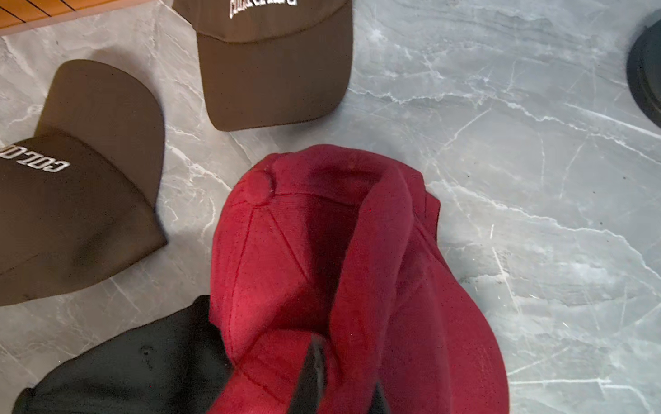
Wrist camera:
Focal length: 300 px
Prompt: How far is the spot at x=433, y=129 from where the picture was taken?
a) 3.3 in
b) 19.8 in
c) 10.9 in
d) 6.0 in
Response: c)

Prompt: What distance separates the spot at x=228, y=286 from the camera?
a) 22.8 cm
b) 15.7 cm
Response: b)

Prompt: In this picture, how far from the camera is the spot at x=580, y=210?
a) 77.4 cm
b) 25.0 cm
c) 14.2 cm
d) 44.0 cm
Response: b)

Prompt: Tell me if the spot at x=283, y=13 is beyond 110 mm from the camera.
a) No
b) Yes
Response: b)

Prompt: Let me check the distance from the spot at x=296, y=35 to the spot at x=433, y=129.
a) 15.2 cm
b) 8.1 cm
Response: a)

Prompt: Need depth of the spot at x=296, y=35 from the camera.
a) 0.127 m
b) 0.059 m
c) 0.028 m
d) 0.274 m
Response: d)

